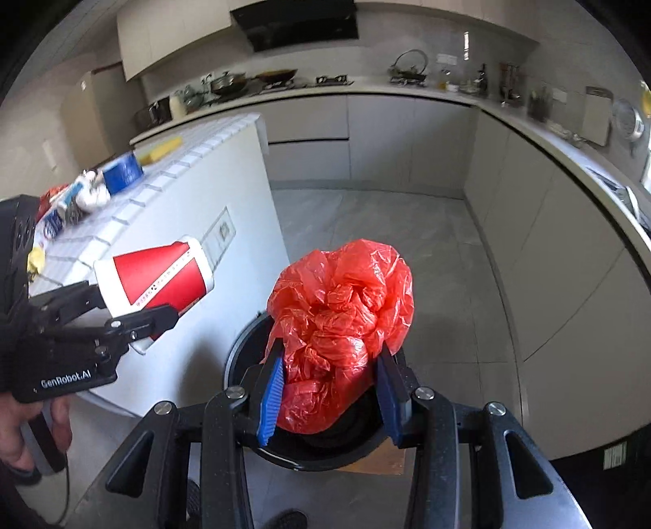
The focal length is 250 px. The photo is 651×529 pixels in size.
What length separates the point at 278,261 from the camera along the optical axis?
0.82 meters

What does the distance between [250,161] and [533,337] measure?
3.745ft

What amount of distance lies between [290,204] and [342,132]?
63.7 cm

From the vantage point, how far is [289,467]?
8.22 inches

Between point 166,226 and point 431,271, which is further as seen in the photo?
point 431,271

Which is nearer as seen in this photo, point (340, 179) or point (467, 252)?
point (467, 252)

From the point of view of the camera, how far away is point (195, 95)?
5.166ft

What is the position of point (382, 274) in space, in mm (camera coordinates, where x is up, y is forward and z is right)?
(3, 109, 24)

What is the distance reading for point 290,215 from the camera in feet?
5.41

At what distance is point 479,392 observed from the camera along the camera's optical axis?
31.63 inches

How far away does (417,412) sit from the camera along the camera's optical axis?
0.223ft

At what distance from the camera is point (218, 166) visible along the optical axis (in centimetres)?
41.5

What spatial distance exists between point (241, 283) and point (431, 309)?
0.86m

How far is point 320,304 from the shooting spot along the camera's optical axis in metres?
0.11

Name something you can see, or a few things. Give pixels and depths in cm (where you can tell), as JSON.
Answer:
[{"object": "blue box", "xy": [122, 171]}, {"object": "yellow sponge", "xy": [161, 150], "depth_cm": 36.8}, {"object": "bin", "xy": [244, 358], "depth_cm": 32.7}, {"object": "brown board", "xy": [383, 459], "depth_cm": 39.7}, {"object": "white tiled island", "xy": [195, 171], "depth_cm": 34.5}, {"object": "crumpled red plastic bag", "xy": [341, 321], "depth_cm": 9.8}]

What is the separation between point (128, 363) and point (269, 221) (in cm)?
56.3

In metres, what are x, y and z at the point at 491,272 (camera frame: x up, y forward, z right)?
(0.045, 1.181, 0.911)

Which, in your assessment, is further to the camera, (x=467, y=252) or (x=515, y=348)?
(x=467, y=252)
